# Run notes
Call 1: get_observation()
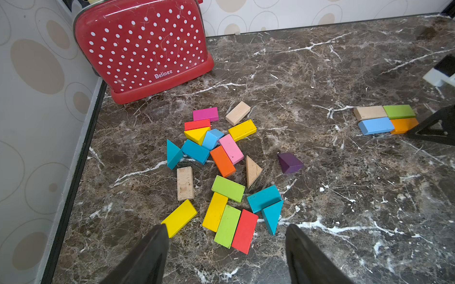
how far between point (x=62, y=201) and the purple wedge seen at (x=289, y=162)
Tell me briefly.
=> Just about 20.3 in.
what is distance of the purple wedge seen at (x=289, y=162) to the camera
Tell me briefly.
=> 12.5 in.
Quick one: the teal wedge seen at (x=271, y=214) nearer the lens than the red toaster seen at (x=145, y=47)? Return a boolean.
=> True
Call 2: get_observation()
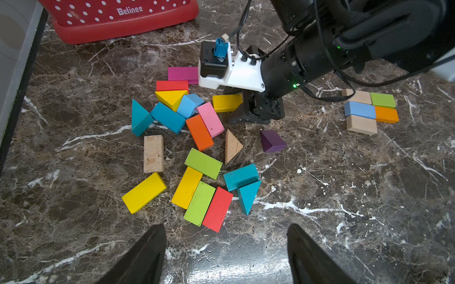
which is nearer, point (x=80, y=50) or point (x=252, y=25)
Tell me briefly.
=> Point (x=80, y=50) is nearer.
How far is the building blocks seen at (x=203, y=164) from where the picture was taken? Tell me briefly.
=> It's about 11.0 in away.
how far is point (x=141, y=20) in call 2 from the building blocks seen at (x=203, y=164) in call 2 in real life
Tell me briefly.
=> Looks like 11.6 in.
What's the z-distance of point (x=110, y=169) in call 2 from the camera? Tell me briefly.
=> Its depth is about 10.6 in.
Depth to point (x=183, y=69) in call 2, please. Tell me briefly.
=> Its depth is about 12.7 in.
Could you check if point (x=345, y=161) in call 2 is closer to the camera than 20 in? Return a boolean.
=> True
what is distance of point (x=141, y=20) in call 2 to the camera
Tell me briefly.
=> I'd estimate 12.4 in.
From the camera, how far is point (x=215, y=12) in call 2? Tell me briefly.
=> About 15.5 in from the camera.
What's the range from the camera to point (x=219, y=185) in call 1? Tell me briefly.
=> 12.4 in or so.
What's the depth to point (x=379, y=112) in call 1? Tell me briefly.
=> Somewhere near 14.9 in.
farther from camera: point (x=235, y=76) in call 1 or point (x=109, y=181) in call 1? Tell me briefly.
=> I think point (x=235, y=76) in call 1.
